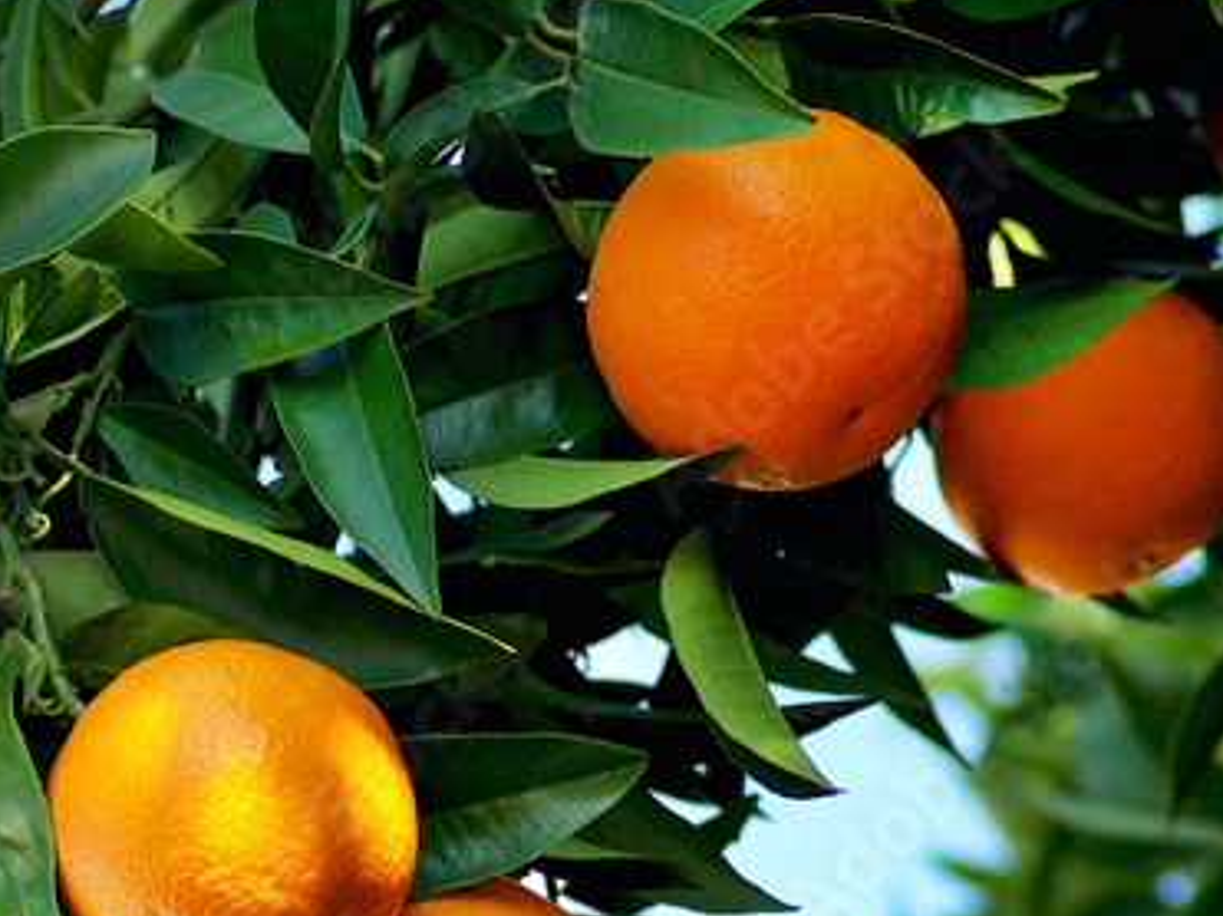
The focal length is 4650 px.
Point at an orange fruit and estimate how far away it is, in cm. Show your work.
Position in the image: (779, 301)
Opposite edges: (598, 370), (957, 235)
Size in the image = sqrt((957 - 598)**2 + (370 - 235)**2) = 384 px
True size ~ 7.8 cm
Depth = focal length * true size / size in the image = 4650 * 7.8 / 384 = 94.5 cm
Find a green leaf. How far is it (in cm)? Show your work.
Position in the image: (281, 591)
Opposite edges: (90, 518), (496, 673)
Size in the image = sqrt((496 - 90)**2 + (673 - 518)**2) = 435 px
True size ~ 8.6 cm
Depth = focal length * true size / size in the image = 4650 * 8.6 / 435 = 91.9 cm
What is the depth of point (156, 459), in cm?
92.6
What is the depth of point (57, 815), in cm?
89.1
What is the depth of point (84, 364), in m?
0.969
